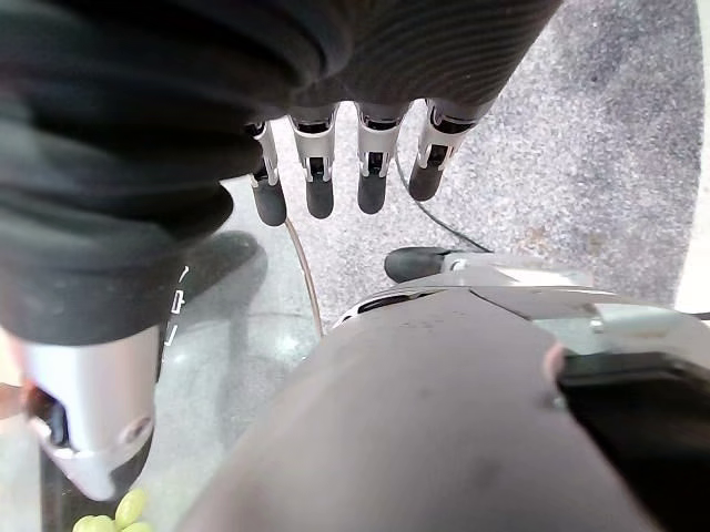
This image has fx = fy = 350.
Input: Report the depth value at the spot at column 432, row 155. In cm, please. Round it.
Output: Close to 14 centimetres.
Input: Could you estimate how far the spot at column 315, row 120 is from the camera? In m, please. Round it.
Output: Depth: 0.12 metres.
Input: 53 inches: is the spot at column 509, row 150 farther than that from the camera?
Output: No
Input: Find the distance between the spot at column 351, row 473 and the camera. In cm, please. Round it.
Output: Close to 8 centimetres.
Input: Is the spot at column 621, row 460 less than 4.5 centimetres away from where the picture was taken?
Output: No
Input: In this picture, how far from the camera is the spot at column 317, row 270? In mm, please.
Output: It's 670 millimetres away.
